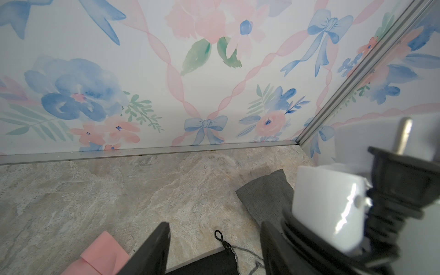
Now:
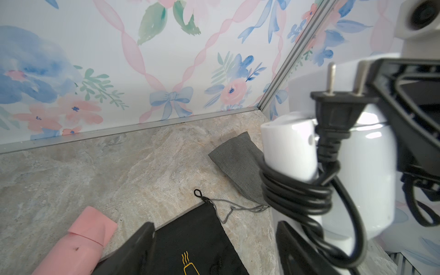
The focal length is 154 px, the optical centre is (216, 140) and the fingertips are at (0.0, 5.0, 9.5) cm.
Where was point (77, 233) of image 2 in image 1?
[88, 261]
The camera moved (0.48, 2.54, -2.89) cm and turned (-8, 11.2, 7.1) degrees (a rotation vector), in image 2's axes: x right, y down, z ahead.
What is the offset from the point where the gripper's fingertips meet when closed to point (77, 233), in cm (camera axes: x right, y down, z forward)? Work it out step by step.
In image 1: (88, 261)
Lens distortion: small
With the camera's turn undone = (88, 261) rotated by (8, -11.2, -7.1) degrees = (64, 265)
Shift in y = 265 - 233 = 32 px
Pixels from centre = 265 - 140 = 125 px
Depth = (focal length * move down - pixels from centre * move ahead) / shift = (154 * 2.54 - 125 * (-2.89)) / 32 = (391.16 - (-361.25)) / 32 = 752.41 / 32 = 23.5 cm
Right of the camera ≈ -21.3 cm
Down from the camera ≈ 13.4 cm
From the fingertips = (right, down, depth) - fingertips = (-21.3, 13.4, 23.5) - (0.0, 5.0, 9.5) = (-21.3, 8.4, 14.0) cm
Would the fingertips close on that exact spot? no
